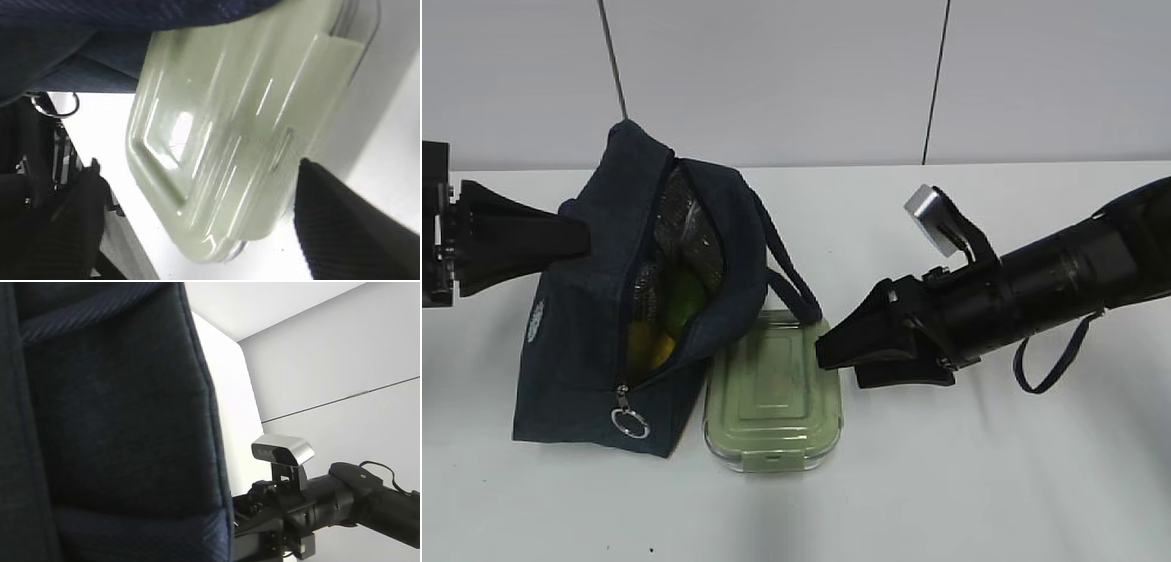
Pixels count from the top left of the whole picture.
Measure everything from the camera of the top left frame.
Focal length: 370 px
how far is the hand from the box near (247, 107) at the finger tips ~0.039m
